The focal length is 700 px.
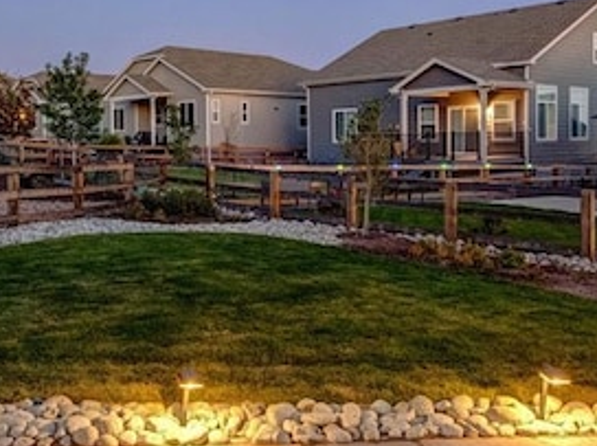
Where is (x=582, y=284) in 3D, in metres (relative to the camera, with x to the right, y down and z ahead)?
(3.00, 0.62, 7.97)

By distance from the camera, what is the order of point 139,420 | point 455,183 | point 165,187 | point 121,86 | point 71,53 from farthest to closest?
point 121,86
point 71,53
point 165,187
point 455,183
point 139,420

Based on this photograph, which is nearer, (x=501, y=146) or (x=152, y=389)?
(x=152, y=389)

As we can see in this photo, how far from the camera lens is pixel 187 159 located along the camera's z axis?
23.8 meters

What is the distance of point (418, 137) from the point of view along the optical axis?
2618cm

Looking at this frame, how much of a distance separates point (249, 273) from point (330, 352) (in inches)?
103

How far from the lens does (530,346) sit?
18.0ft

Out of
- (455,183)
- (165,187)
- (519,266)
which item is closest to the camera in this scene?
(519,266)

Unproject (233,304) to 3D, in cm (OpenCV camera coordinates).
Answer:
(-59, 70, 627)

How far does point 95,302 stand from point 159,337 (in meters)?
1.14

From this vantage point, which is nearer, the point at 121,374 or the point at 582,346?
the point at 121,374

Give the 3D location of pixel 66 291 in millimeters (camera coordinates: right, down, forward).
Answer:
(-2165, 625, 6457)

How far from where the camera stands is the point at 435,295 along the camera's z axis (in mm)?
6966

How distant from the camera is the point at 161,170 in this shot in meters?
15.4

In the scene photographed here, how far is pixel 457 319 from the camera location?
20.1ft

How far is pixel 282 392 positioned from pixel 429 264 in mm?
4731

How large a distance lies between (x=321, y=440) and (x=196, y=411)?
28.0 inches

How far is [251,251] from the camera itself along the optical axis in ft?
29.4

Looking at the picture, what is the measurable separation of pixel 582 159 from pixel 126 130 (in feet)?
69.4

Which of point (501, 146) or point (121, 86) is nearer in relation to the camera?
point (501, 146)

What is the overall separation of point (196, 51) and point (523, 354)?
3013 cm

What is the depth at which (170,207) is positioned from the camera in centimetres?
1268

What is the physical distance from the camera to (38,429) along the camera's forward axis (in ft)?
12.0
